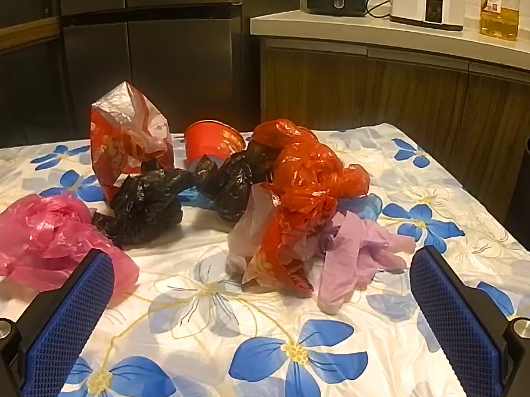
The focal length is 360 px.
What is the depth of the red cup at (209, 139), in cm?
46.6
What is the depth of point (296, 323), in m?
0.264
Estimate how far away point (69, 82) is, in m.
1.225
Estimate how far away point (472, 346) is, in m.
0.067
